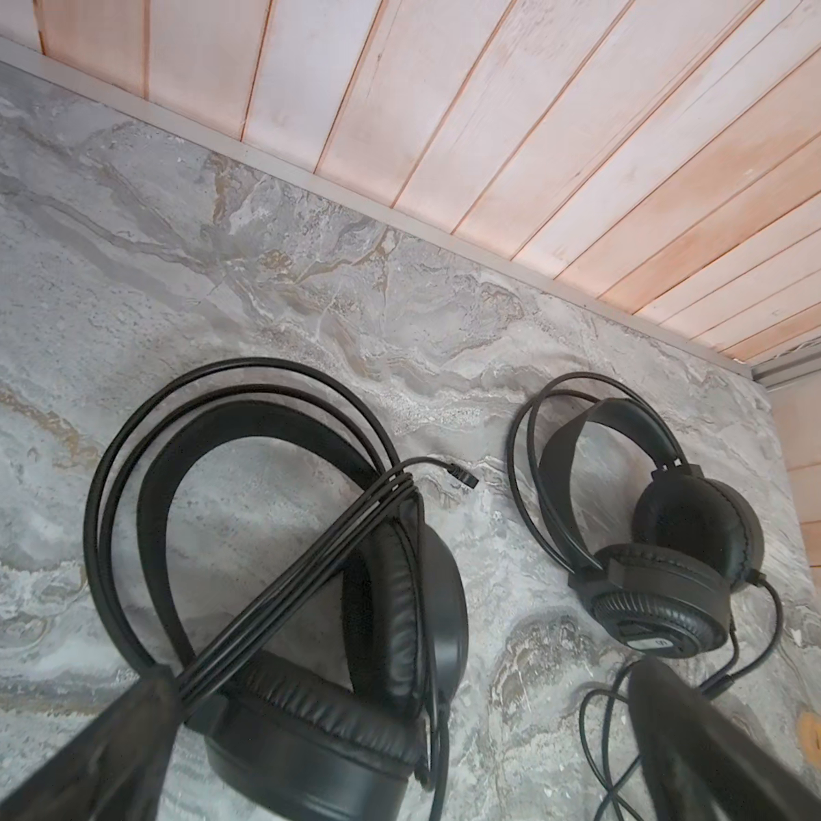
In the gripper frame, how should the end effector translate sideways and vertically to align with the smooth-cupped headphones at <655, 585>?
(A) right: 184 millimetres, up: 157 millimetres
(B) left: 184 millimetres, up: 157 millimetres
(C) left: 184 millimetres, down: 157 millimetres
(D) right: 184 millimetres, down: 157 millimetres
(D) right: 184 millimetres, down: 157 millimetres
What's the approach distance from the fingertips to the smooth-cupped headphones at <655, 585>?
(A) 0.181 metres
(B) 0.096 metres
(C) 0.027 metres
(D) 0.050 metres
(A) 0.181 metres
